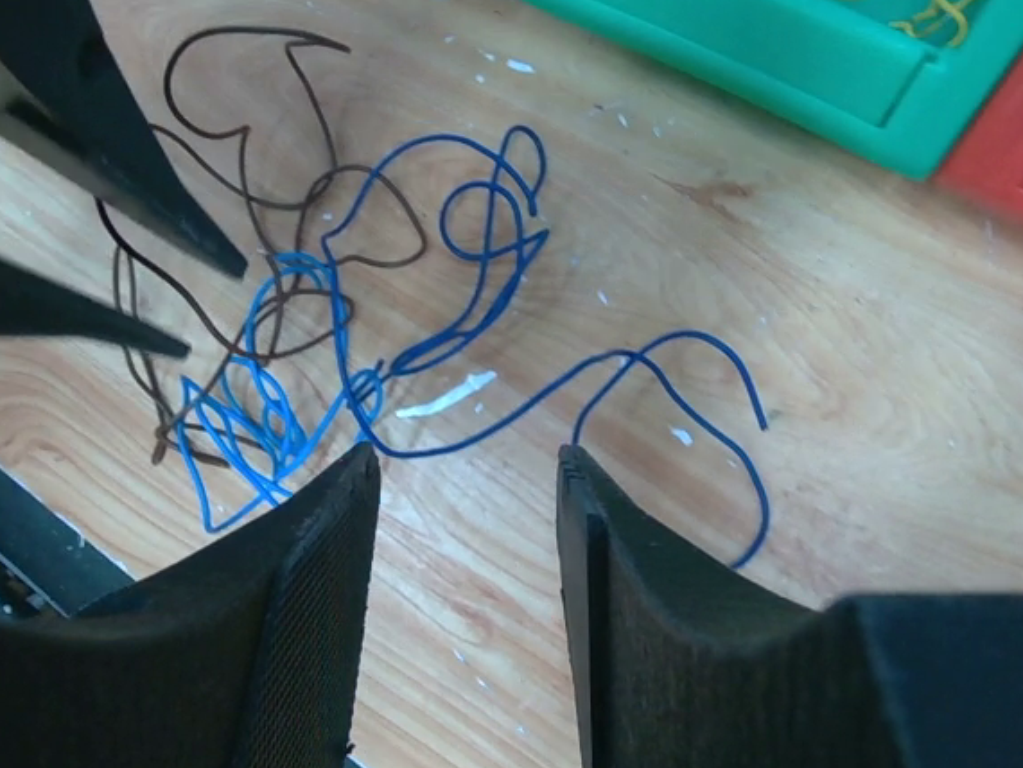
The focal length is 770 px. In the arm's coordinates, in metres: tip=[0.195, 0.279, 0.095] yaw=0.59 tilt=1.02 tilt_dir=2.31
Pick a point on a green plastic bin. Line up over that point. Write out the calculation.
Green plastic bin: pixel (885, 90)
Where the gripper would land: (549, 465)
Error right in the picture: about 0.088 m
Error up in the picture: about 0.087 m
Picture right, in the arm's axes = (cos(yaw), sin(yaw)) = (cos(0.59), sin(0.59)) = (0.831, 0.556)
Picture up, in the arm's axes = (-sin(yaw), cos(yaw)) = (-0.556, 0.831)
Move = error right * picture right + error up * picture up = 0.088 * (0.831, 0.556) + 0.087 * (-0.556, 0.831) = (0.025, 0.121) m
New position = tip + move = (0.195, 0.279) + (0.025, 0.121) = (0.220, 0.400) m
Distance to move = sqrt(0.025^2 + 0.121^2) = 0.124 m
Lined up already (within 0.02 m)? 0.124 >= 0.02, so no
